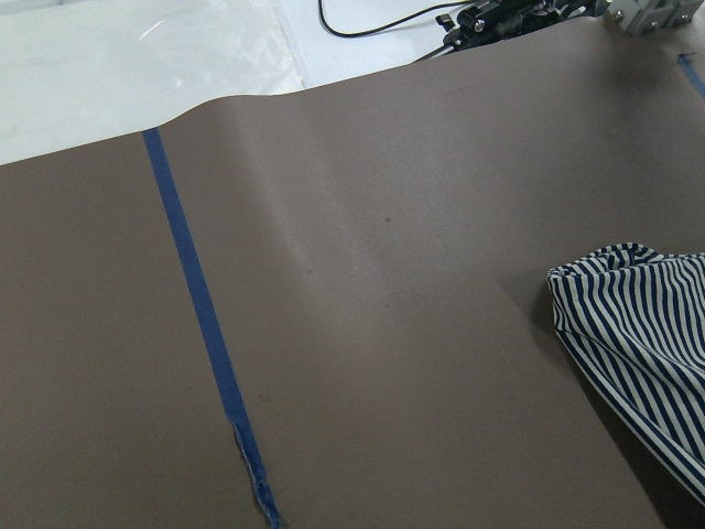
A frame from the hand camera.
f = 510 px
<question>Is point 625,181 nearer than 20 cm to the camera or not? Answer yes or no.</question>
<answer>No</answer>
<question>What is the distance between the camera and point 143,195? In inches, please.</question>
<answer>Roughly 12.4 in from the viewpoint.</answer>
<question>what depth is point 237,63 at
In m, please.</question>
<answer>It's 0.508 m away.</answer>
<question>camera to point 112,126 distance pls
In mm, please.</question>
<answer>Approximately 461 mm.</answer>
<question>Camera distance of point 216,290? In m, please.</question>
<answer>0.292 m from the camera.</answer>
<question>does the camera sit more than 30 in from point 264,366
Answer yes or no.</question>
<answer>No</answer>
